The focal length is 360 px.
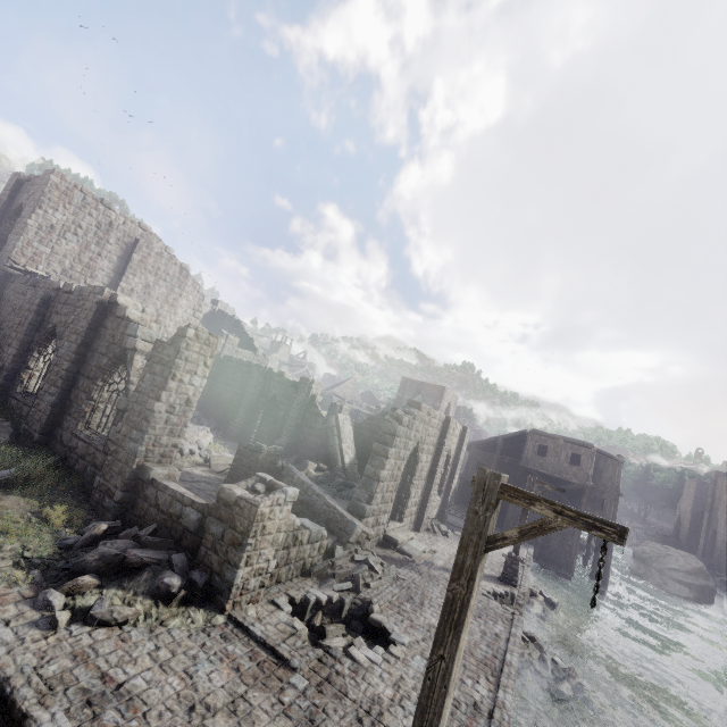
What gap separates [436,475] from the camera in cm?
2077

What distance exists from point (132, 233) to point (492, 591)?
2800cm

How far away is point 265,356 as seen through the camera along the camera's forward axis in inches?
1405

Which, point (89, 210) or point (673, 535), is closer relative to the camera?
point (89, 210)

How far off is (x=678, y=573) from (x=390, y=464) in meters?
42.7

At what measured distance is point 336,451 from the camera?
2345cm

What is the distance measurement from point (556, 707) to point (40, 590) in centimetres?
1456

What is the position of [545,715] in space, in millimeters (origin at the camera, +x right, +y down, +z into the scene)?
(5447, 10503, 10859)

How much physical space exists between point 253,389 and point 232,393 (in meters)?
2.57

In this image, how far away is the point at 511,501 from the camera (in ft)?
13.7

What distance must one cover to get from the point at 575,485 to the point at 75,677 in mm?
30911

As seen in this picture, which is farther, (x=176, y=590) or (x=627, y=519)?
(x=627, y=519)

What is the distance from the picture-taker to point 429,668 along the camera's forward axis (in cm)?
408

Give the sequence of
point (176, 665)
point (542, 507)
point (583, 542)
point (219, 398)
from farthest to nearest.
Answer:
1. point (583, 542)
2. point (219, 398)
3. point (176, 665)
4. point (542, 507)

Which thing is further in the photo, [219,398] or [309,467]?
[219,398]

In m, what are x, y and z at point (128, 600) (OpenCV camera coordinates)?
(-4.60, 4.64, 7.12)

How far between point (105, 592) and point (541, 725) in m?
12.0

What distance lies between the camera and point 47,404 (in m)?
13.0

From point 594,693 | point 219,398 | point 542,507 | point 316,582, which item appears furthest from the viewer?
point 219,398

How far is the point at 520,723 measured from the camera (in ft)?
33.1

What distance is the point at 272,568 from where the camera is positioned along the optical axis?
897cm

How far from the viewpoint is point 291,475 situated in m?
14.8

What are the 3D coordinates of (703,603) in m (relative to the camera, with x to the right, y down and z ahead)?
(32.03, 22.62, 34.22)
